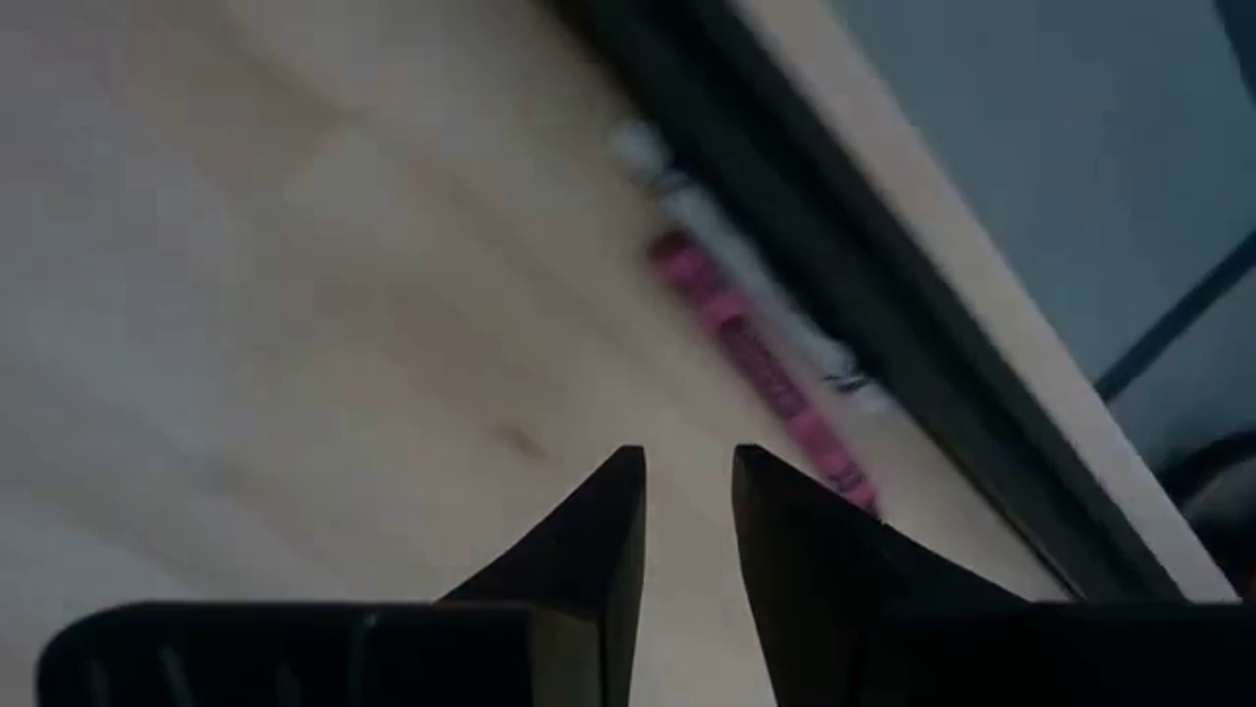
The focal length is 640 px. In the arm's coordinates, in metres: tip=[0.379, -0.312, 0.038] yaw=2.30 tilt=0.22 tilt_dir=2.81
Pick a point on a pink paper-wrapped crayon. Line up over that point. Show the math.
Pink paper-wrapped crayon: pixel (756, 374)
Going straight down, the gripper lands at: (651, 401)
Gap right in the picture ~ 0.024 m
Gap up in the picture ~ 0.006 m
Picture right, in the arm's axes = (cos(yaw), sin(yaw)) = (cos(2.30), sin(2.30)) = (-0.666, 0.746)
Picture up, in the arm's axes = (-sin(yaw), cos(yaw)) = (-0.746, -0.666)
Move = gap right * picture right + gap up * picture up = 0.024 * (-0.666, 0.746) + 0.006 * (-0.746, -0.666) = (-0.020, 0.014) m
Target = tip + move = (0.379, -0.312) + (-0.020, 0.014) = (0.359, -0.298) m
Length of the move = sqrt((-0.020)**2 + 0.014**2) = 0.024 m
Lined up before moving (within 0.02 m)? 0.024 >= 0.02, so no
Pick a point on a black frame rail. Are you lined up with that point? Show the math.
Black frame rail: pixel (864, 217)
Going straight down, the gripper lands at: (651, 401)
Gap right in the picture ~ 0.037 m
Gap up in the picture ~ 0.041 m
Picture right, in the arm's axes = (cos(yaw), sin(yaw)) = (cos(2.30), sin(2.30)) = (-0.666, 0.746)
Picture up, in the arm's axes = (-sin(yaw), cos(yaw)) = (-0.746, -0.666)
Move = gap right * picture right + gap up * picture up = 0.037 * (-0.666, 0.746) + 0.041 * (-0.746, -0.666) = (-0.055, 0.000) m
Target = tip + move = (0.379, -0.312) + (-0.055, 0.000) = (0.324, -0.312) m
Length of the move = sqrt((-0.055)**2 + 0.000**2) = 0.055 m
Lined up (within 0.02 m)? 0.055 >= 0.02, so no
